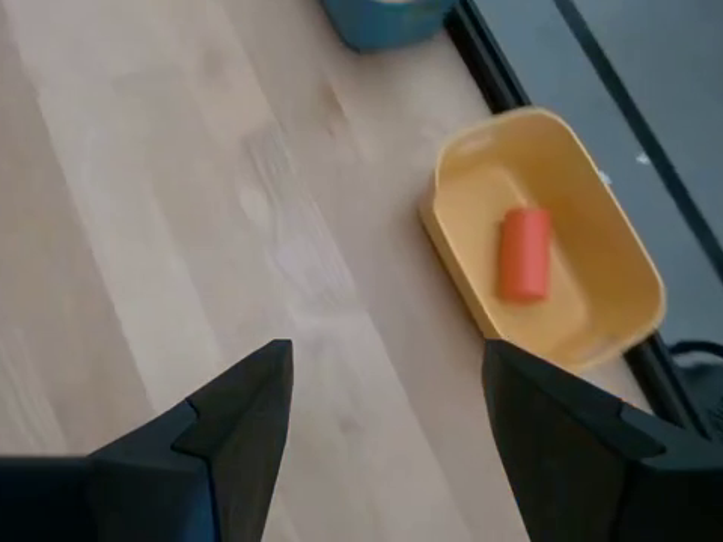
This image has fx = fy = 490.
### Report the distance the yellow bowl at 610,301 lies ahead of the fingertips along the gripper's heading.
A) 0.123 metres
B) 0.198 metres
B) 0.198 metres

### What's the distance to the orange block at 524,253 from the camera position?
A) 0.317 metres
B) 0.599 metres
A) 0.317 metres

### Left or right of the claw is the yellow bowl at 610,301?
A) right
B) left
A) right

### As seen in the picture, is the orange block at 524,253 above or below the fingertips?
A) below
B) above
B) above

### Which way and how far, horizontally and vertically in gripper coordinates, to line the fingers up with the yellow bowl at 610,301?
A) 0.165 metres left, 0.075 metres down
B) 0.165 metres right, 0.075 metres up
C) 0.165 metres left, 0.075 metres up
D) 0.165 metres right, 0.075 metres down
D) 0.165 metres right, 0.075 metres down

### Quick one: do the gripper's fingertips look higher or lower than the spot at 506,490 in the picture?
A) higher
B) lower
A) higher

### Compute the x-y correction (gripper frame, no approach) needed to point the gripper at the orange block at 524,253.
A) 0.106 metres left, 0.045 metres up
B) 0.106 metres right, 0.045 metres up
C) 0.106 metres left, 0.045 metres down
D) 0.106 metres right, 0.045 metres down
D) 0.106 metres right, 0.045 metres down

